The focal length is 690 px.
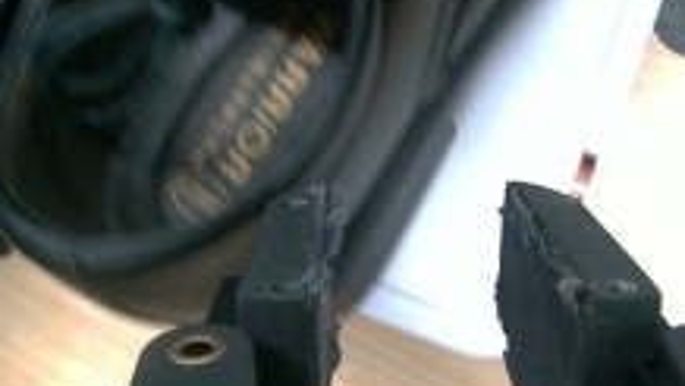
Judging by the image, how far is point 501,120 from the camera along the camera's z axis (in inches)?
8.08

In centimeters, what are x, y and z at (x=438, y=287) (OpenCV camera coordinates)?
(2.9, 2.8, 20.2)

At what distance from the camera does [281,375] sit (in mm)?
75

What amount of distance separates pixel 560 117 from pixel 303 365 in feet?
0.483

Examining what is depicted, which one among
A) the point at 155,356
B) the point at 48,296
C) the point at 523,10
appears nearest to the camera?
the point at 155,356

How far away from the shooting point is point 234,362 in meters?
0.067

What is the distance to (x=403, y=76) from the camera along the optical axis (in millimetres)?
159

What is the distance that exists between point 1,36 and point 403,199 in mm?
115

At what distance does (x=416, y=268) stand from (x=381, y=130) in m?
0.057

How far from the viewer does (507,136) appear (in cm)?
20.4

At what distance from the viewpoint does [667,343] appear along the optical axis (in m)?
0.068

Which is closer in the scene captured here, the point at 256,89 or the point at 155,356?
the point at 155,356

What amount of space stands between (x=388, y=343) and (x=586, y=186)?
0.210m

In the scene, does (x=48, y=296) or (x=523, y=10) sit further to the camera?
(x=48, y=296)

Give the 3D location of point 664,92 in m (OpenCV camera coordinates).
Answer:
(0.164, -0.051, 0.343)

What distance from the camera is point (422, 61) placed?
0.537 ft

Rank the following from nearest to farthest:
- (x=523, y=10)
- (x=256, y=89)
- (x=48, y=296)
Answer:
(x=256, y=89)
(x=523, y=10)
(x=48, y=296)

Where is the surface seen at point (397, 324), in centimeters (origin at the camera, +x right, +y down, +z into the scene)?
(1.6, 3.9, 20.2)

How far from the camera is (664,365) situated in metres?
0.068

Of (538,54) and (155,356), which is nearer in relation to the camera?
(155,356)

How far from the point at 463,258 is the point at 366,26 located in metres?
0.087

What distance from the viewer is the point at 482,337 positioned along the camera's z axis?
194 mm
